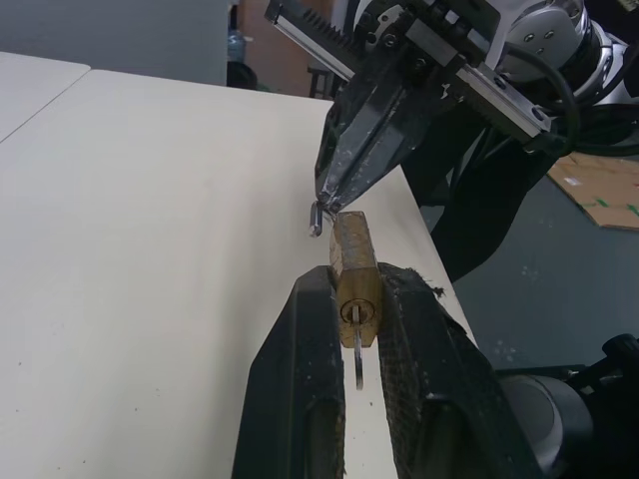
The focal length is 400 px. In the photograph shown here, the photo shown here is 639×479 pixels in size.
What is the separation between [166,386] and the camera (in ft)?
0.673

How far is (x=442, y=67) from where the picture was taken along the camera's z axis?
14.3cm

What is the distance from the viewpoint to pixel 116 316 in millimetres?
234

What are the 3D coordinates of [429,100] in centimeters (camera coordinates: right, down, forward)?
(4.0, -5.1, 14.3)

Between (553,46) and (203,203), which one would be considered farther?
(203,203)

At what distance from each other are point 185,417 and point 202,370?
26 millimetres

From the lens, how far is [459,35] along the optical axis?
0.143 metres

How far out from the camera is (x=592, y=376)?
390 mm

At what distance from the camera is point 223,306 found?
0.250 meters

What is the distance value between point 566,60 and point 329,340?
0.243 metres

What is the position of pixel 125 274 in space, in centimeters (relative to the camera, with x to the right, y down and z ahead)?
(-13.0, 2.3, 26.0)

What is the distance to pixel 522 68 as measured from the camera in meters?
0.223

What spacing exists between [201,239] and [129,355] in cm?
10.6

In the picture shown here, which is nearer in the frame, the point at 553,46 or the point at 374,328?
the point at 374,328

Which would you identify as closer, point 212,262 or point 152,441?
point 152,441

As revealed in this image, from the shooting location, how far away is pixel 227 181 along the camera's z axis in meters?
0.367

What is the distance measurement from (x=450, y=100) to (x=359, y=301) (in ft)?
0.329
